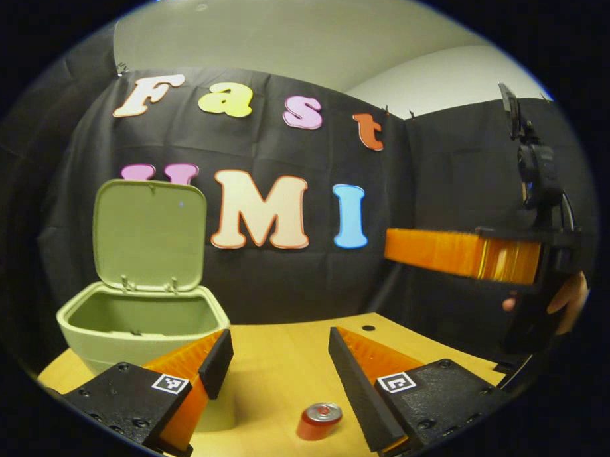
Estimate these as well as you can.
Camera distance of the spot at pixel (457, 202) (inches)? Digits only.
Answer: 32.6
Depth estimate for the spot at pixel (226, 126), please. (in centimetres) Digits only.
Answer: 67.8
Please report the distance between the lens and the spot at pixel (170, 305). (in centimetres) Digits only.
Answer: 29.1
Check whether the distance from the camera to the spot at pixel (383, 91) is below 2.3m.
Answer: Yes.
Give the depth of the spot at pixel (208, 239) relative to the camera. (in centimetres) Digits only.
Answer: 64.7
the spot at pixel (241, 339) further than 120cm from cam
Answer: No.
